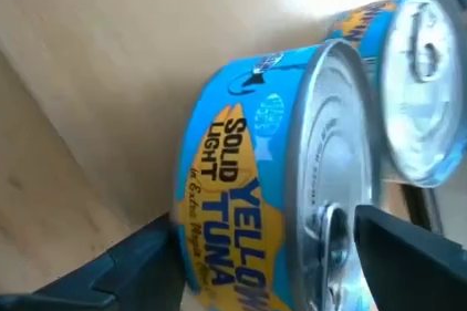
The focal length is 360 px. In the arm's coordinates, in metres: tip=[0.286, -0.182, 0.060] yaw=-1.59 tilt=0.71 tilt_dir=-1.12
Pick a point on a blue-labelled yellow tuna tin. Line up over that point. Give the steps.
Blue-labelled yellow tuna tin: at (277, 185)
Spot straight below the gripper: (278, 220)
Error right in the image ≈ -0.024 m
Error up in the image ≈ 0.016 m
Image right, in the arm's axes = (cos(yaw), sin(yaw)) = (cos(-1.59), sin(-1.59)) = (-0.019, -1.000)
Image up, in the arm's axes = (-sin(yaw), cos(yaw)) = (1.000, -0.019)
Move = error right · image right + error up · image up = -0.024 · (-0.019, -1.000) + 0.016 · (1.000, -0.019) = (0.016, 0.024) m
New position = tip + move = (0.286, -0.182) + (0.016, 0.024) = (0.302, -0.158) m
Length of the move = √(0.016² + 0.024²) = 0.029 m
Lined up to begin with (within 0.02 m)? 0.029 ≥ 0.02, so no
